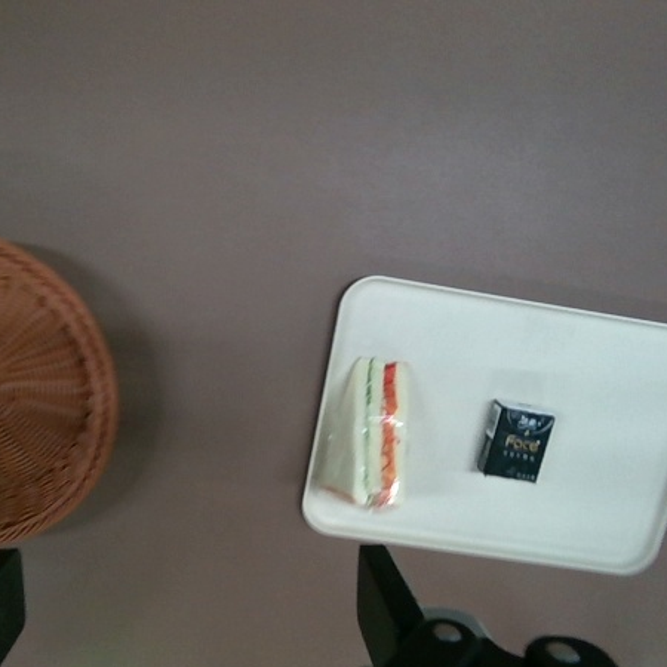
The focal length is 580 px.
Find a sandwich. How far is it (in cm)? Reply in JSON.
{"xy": [378, 435], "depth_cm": 55.3}
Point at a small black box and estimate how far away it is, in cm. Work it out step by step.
Position in the image: (515, 440)
Edge pixels: (506, 478), (524, 409)
Size in pixels = sqrt((524 - 506)^2 + (478 - 409)^2) = 71 px
Real size ≈ 7.1 cm
Distance = focal length * real size / size in pixels = 580 * 7.1 / 71 = 58.0 cm
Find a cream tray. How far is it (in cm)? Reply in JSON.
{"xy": [617, 512], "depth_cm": 60.1}
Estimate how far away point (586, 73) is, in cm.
50.9
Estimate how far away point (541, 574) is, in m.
0.615
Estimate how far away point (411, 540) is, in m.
0.605
